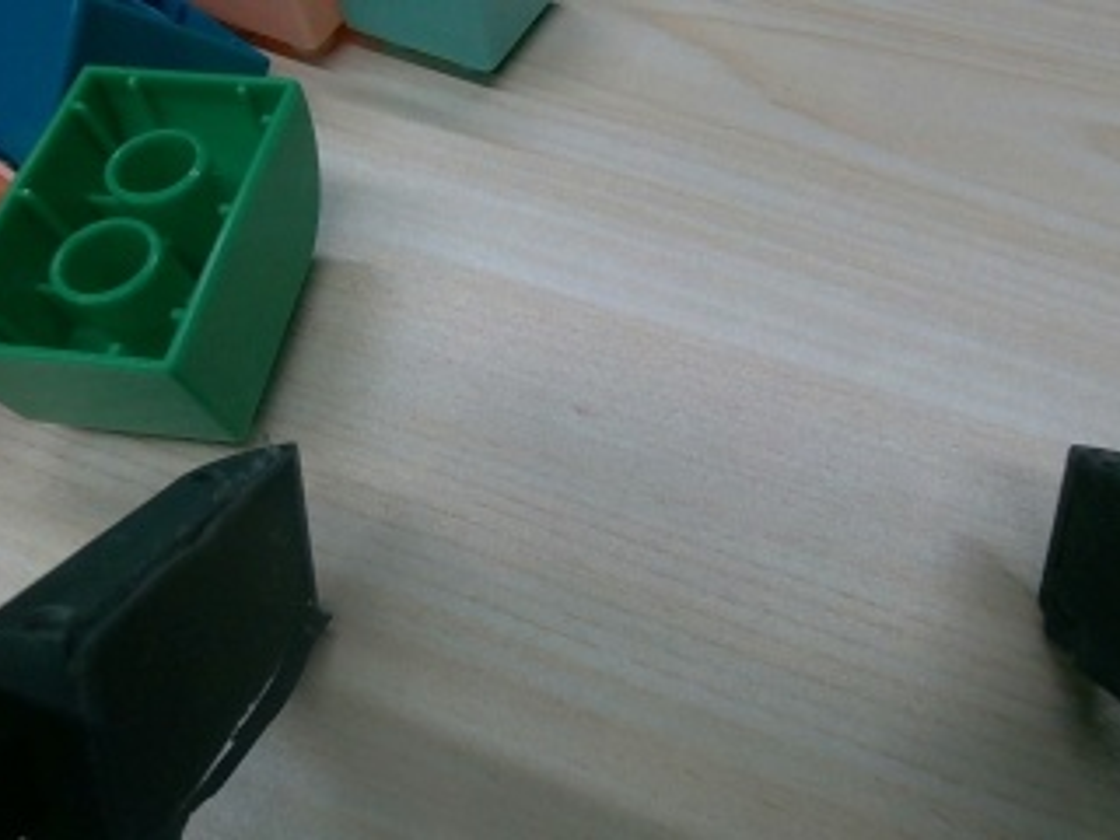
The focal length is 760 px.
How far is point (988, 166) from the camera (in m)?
0.13
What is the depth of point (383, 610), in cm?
9.7
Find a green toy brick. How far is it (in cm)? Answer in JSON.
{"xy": [110, 309], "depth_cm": 9.3}
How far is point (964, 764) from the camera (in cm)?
8.9
